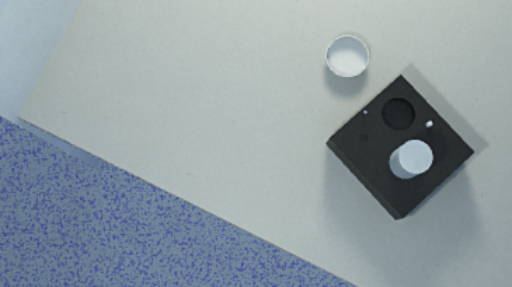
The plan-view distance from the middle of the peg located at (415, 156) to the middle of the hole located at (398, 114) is 7 centimeters.
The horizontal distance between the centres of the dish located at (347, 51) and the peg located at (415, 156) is 19 centimeters.
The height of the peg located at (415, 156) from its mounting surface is 7 centimeters.
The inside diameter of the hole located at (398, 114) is 5 centimeters.
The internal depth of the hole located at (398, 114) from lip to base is 2 centimeters.
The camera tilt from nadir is 9 deg.
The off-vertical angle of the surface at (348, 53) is 90 deg.
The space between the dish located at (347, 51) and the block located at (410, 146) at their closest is 4 centimeters.
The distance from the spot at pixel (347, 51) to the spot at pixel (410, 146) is 22 centimeters.
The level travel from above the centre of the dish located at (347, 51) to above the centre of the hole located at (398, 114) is 12 centimeters.
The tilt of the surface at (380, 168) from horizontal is 0 deg.
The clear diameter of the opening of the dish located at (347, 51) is 6 centimeters.
